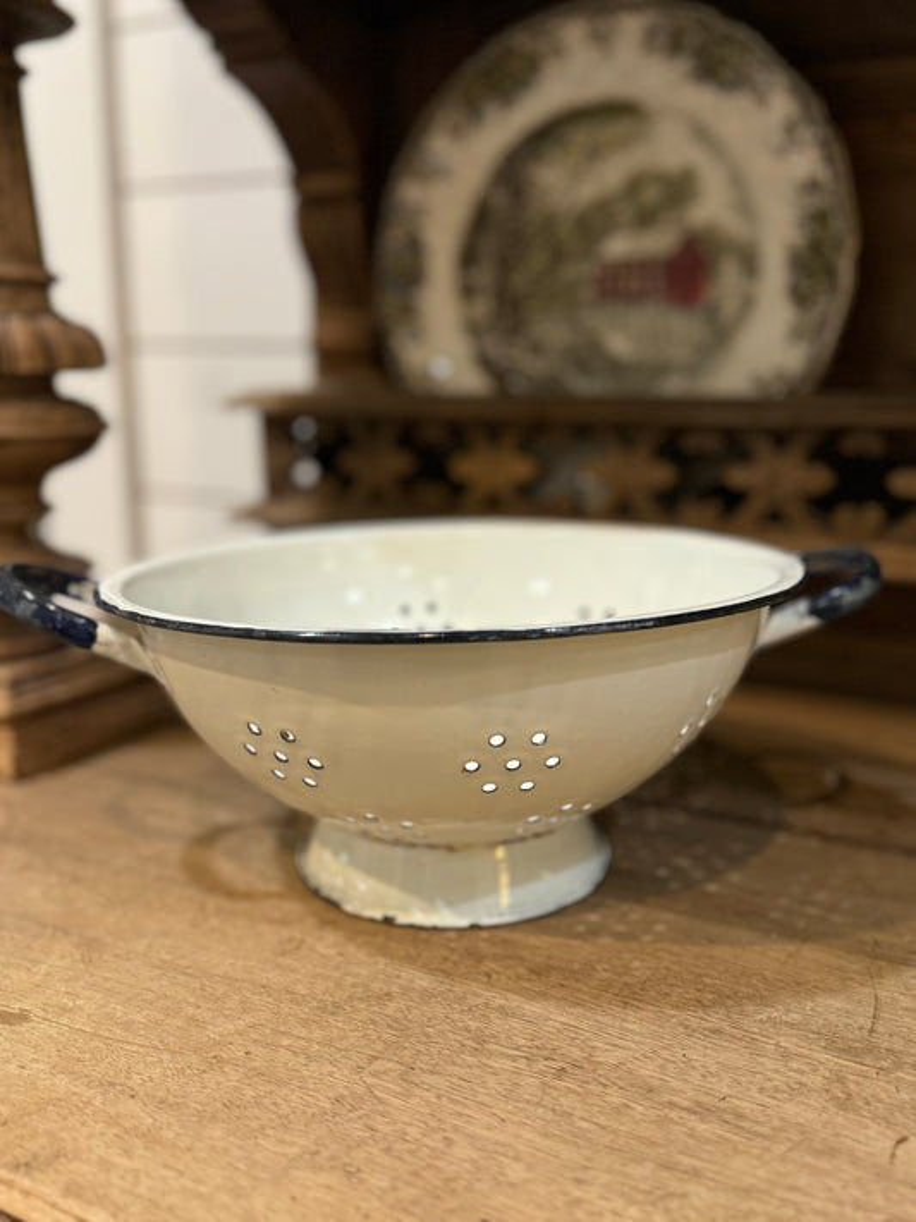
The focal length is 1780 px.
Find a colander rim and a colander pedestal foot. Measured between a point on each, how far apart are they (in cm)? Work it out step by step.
Colander rim: pixel (451, 635), depth ≈ 59.0 cm
Colander pedestal foot: pixel (454, 873), depth ≈ 67.7 cm
Difference across the image ≈ 9.2 cm
Depth difference = 67.7 − 59.0 = 8.7 cm
Straight-line distance = √(difference across the image² + depth difference²) = √(9.2² + 8.7²) = 12.7 cm
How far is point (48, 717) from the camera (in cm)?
84.8
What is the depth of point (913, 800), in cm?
79.3
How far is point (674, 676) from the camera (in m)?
0.630
